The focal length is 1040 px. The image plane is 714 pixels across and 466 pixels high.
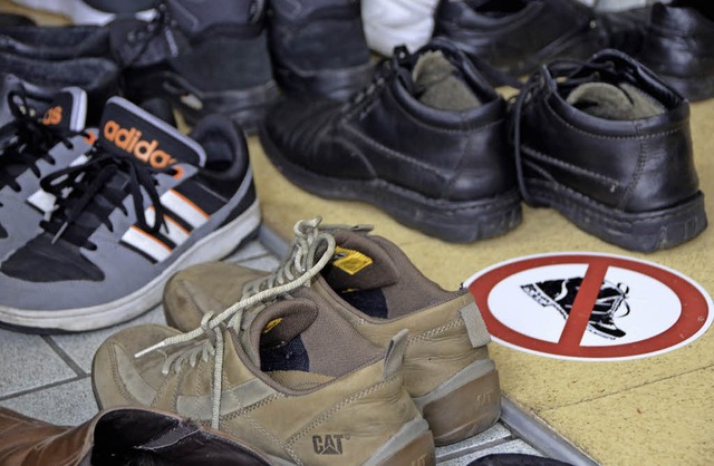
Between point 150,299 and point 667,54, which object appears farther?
point 667,54

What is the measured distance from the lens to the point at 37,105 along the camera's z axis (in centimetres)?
245

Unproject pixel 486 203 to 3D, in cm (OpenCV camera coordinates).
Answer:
(28, -6, 224)

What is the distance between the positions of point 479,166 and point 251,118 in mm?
940

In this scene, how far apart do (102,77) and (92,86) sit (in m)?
0.04

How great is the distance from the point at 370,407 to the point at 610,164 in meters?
1.00

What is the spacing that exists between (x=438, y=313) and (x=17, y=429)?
2.10 ft

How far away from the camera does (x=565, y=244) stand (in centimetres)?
228

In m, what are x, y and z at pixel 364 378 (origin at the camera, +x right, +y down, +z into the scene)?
(0.01, 0.19, 1.38)

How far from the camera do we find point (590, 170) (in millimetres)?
2201

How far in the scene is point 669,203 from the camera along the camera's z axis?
7.11 ft

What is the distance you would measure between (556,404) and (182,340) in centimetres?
63

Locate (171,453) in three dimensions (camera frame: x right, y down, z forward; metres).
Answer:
(-0.26, 0.30, 1.43)

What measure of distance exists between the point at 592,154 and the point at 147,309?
3.20 ft

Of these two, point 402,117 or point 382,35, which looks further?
point 382,35

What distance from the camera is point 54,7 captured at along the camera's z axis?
13.7ft

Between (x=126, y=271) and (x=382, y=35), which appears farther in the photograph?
(x=382, y=35)

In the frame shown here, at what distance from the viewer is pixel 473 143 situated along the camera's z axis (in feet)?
7.10

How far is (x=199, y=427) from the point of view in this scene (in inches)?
54.6

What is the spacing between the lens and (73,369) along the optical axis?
1.91 metres

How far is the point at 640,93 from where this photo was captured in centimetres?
223

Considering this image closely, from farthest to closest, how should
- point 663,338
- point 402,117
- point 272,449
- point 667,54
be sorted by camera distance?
point 667,54
point 402,117
point 663,338
point 272,449

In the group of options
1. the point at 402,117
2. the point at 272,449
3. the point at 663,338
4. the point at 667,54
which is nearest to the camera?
the point at 272,449
